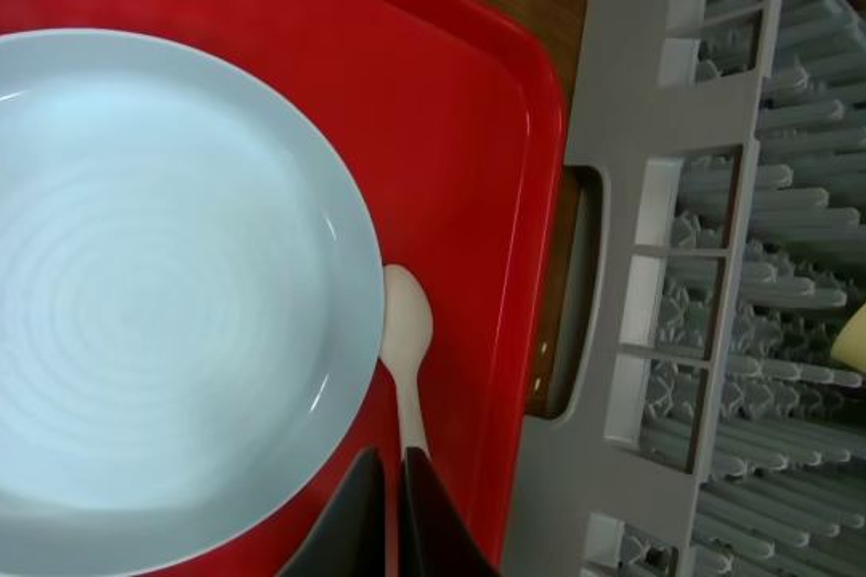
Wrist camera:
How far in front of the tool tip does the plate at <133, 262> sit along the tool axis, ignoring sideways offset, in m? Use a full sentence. The plate at <133, 262> lies ahead of the gripper tips, along the gripper axis, by 0.104m.
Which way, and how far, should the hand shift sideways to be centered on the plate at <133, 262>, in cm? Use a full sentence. The left/right gap between the gripper fingers and the plate at <133, 262> measures 9.6cm to the left.
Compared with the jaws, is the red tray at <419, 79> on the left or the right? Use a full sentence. In the photo, the red tray at <419, 79> is found to the right of the gripper.
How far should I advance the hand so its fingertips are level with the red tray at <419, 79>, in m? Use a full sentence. The forward distance from the fingertips along the gripper's axis to the red tray at <419, 79> is 0.200m.
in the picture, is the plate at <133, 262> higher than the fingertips Yes.
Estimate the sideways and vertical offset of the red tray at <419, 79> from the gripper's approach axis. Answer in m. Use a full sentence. The alignment correction needed for the red tray at <419, 79> in the end effector's frame is 0.011m to the right and 0.053m up.
